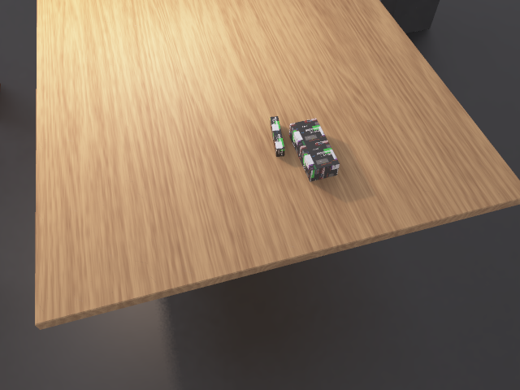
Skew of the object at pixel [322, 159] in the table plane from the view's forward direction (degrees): 16
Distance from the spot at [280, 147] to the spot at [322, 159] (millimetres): 110
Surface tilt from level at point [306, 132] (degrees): 0
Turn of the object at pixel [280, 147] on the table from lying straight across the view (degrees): 83
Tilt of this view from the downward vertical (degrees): 35
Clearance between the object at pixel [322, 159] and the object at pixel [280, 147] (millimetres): 22
